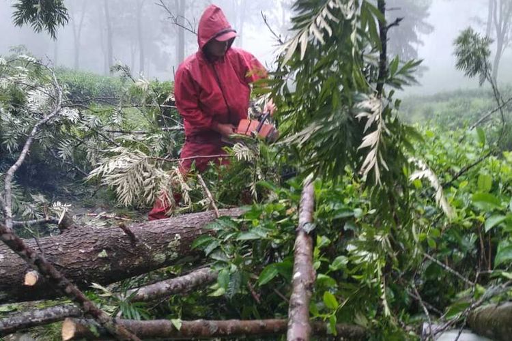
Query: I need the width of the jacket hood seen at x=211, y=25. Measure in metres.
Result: I'd say 0.25 m.
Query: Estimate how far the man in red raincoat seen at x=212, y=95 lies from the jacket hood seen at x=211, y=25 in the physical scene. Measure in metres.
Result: Around 0.48 m.
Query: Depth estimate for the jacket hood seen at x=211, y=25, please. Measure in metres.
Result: Estimated at 3.93 m.
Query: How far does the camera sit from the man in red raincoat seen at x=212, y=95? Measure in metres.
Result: The depth is 4.05 m.
